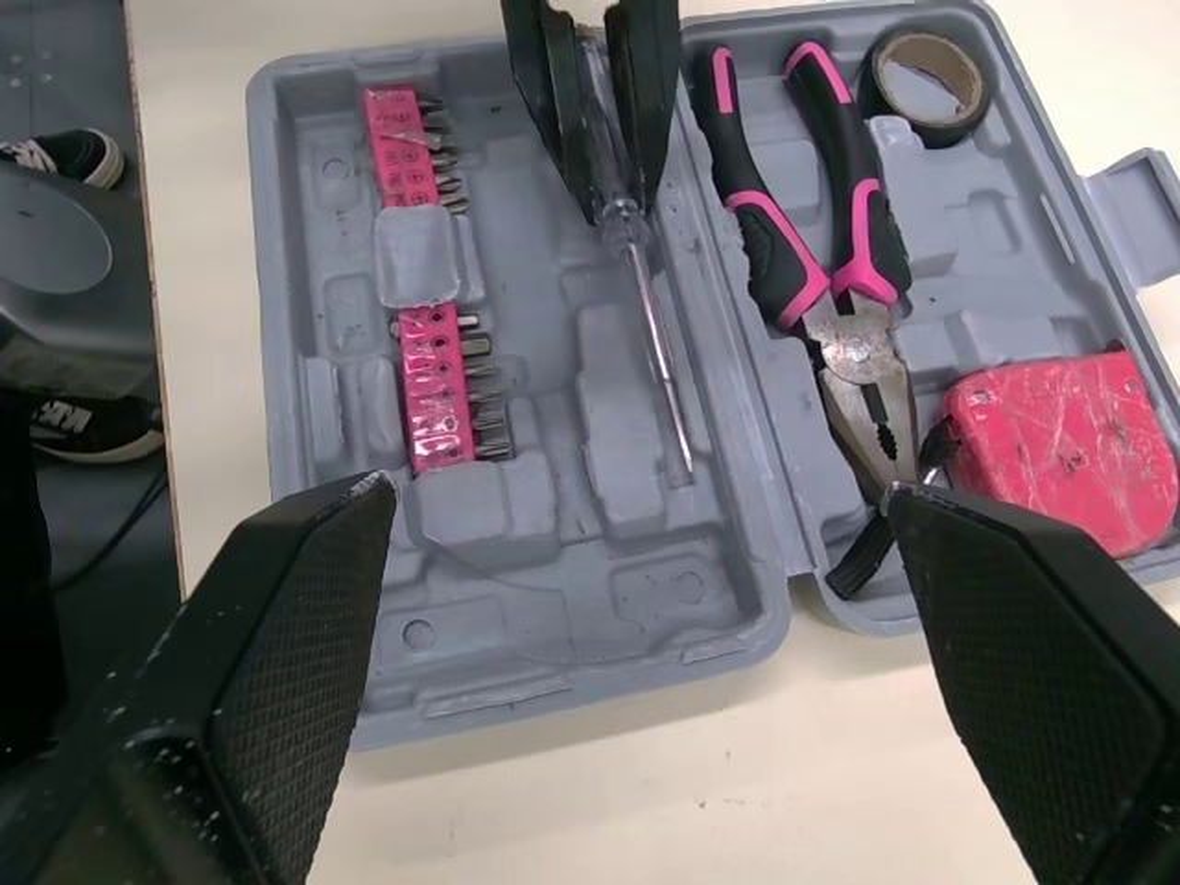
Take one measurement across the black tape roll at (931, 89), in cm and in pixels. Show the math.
Actual size ~ 4.1 cm
Opposite edges: (868, 58), (984, 115)
Size in the image = sqrt((984 - 868)**2 + (115 - 58)**2) = 129 px
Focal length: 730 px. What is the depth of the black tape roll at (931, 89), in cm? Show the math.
Depth = focal length * actual size / size in the image = 730 * 4.1 / 129 = 23.2 cm
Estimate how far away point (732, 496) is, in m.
0.179
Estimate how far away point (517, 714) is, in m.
0.159
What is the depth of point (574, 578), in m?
0.184
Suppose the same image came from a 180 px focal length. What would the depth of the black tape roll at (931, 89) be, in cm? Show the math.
Depth = focal length * actual size / size in the image = 180 * 4.1 / 129 = 5.7 cm
